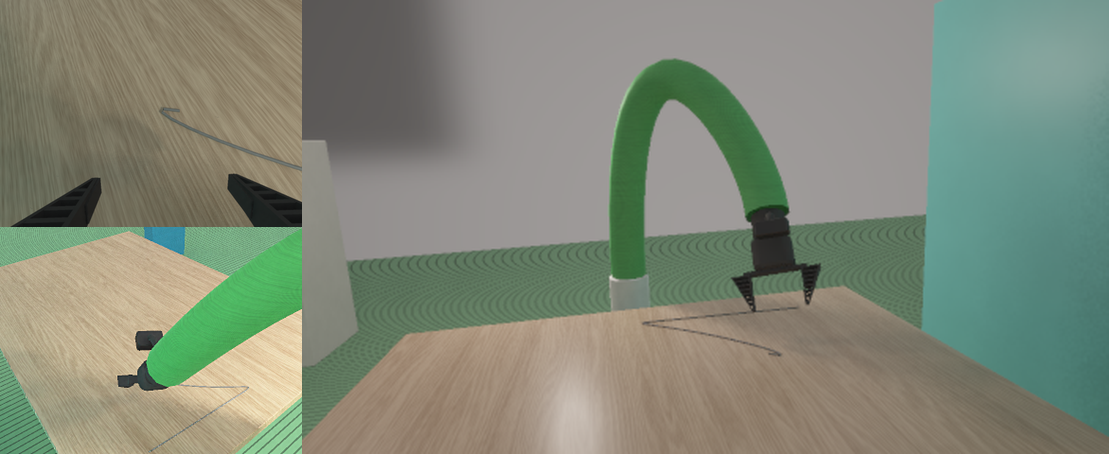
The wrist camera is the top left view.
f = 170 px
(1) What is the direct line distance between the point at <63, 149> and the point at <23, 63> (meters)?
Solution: 0.156 m
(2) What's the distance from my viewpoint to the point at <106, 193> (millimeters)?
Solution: 157 mm
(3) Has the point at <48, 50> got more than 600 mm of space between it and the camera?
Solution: no
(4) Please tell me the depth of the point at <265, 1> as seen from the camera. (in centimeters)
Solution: 21.3 cm
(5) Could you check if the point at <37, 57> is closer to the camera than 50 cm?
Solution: yes
